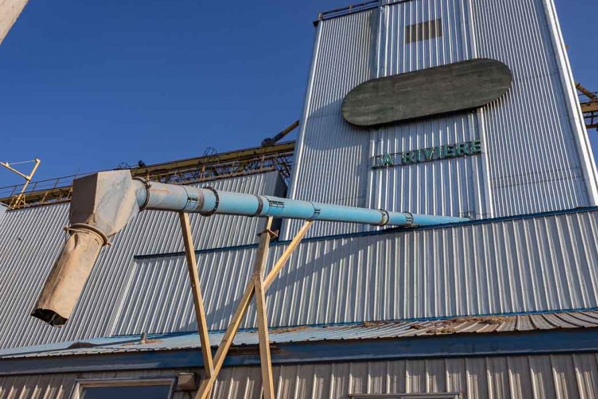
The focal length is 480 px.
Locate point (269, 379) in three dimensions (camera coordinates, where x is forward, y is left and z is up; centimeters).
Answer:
(869, 53, -326)

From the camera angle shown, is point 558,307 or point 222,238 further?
point 222,238

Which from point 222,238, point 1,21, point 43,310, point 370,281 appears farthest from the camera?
point 222,238

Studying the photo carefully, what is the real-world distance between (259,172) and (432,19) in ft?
36.8

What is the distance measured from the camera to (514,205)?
16.8m

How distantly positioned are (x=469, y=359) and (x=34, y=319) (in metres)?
21.5

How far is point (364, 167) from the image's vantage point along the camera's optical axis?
2042 cm

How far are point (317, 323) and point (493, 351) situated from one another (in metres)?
6.05

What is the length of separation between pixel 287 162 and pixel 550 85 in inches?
615

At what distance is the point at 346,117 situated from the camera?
70.9 ft

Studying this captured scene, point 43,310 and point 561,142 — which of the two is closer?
point 43,310

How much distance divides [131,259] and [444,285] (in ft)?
52.4

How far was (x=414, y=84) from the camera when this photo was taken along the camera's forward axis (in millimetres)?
20940

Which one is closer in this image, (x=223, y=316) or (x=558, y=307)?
(x=558, y=307)

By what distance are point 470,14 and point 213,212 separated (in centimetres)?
1782

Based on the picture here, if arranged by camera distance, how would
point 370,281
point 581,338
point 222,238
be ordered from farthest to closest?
point 222,238 > point 370,281 > point 581,338

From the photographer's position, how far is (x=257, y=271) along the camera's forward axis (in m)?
10.4

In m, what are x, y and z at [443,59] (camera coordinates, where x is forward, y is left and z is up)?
(21.44, -6.47, 6.30)

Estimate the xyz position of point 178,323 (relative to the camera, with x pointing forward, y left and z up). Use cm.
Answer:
(1462, 364, -374)

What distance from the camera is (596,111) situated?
26.0 metres

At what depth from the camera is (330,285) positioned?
13.5 meters

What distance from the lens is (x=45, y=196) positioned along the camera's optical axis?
34.4 metres

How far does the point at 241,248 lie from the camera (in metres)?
15.8
